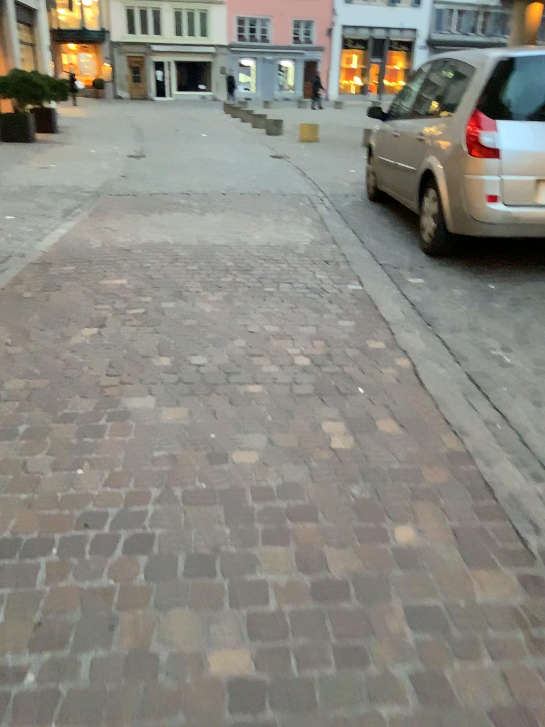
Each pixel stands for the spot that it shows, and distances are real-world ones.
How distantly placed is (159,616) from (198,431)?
3.06ft

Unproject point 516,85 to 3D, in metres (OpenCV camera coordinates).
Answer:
(1.74, -1.91, 4.25)

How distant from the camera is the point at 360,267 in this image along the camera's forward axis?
468 cm

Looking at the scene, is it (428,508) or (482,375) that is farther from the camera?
(482,375)

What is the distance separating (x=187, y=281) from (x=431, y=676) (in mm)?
3280

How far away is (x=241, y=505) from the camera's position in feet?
6.53

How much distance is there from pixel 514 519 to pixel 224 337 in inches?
71.5

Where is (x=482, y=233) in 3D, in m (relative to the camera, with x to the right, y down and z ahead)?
(1.57, -0.91, 4.45)

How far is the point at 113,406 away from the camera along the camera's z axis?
258 centimetres

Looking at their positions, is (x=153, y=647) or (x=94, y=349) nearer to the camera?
(x=153, y=647)

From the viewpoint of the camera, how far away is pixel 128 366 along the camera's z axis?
2955 millimetres

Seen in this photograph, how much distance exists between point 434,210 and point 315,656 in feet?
13.5

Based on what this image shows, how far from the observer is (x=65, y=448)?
2287 millimetres

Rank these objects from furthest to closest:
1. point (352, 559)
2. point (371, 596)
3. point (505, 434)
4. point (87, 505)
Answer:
point (505, 434) > point (87, 505) > point (352, 559) > point (371, 596)

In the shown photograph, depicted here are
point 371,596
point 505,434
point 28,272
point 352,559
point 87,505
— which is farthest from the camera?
point 28,272

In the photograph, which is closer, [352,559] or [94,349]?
[352,559]

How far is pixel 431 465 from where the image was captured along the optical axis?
2.26 metres

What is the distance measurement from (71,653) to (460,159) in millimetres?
4163

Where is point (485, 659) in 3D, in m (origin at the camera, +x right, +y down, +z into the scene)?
(0.53, 0.75, 1.47)

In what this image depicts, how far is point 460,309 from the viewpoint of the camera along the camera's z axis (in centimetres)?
388

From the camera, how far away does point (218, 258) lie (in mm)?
4816

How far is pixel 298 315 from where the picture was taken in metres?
3.68

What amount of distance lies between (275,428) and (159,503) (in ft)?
2.09
